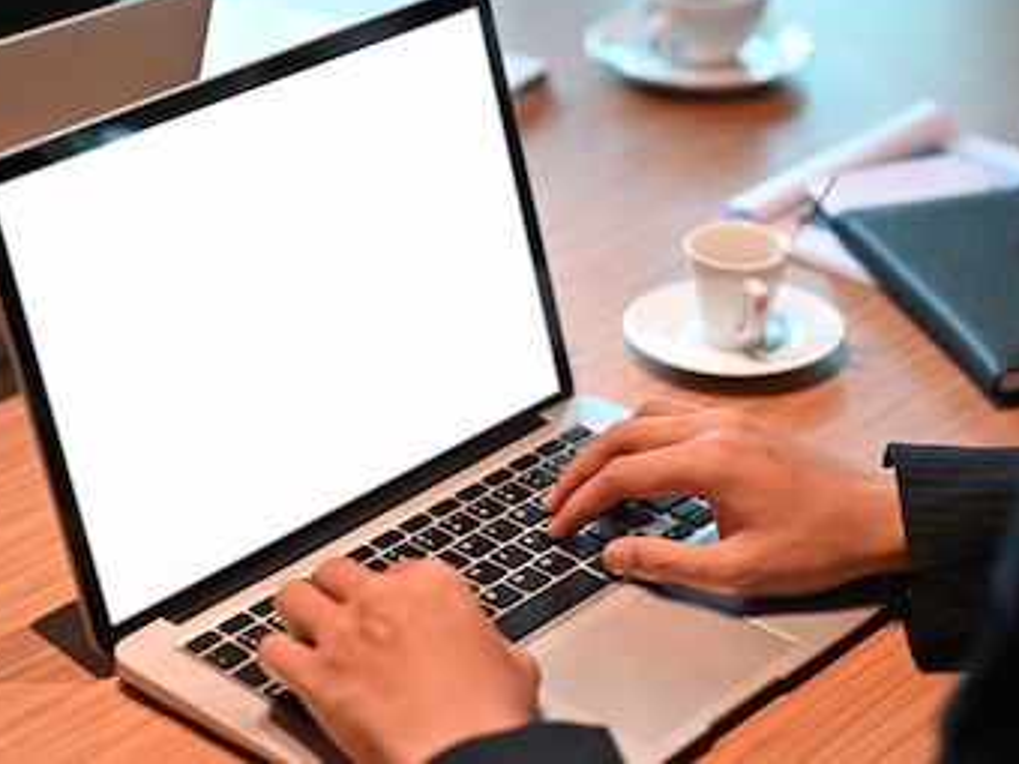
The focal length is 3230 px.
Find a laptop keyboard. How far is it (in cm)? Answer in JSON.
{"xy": [484, 552], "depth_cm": 153.6}
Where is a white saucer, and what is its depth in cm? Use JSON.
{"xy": [696, 79], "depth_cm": 211.7}
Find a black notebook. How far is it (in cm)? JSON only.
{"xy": [1014, 283], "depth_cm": 177.0}
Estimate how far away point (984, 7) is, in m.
2.263
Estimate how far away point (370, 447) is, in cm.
156.9
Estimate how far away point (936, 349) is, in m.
1.763
